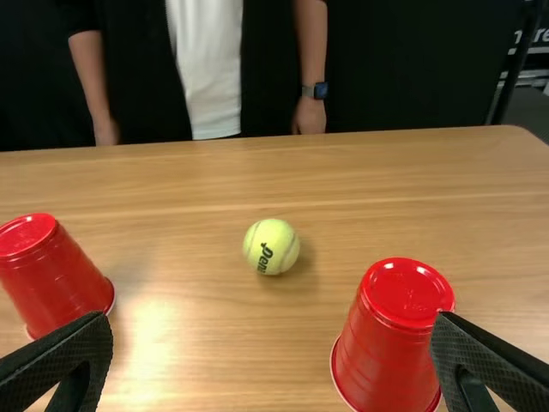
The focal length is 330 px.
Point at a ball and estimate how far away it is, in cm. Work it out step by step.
Location: (271, 242)
Opposite edges: (251, 226), (291, 266)
Apparent span = √((291 - 251)² + (266 - 226)²) = 57 px
Physical span ≈ 6.3 cm
Distance from the camera = focal length × physical span / apparent span = 330 × 6.3 / 57 = 36.5 cm
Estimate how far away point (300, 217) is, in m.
0.475
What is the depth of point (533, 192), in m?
0.480
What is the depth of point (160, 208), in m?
0.515
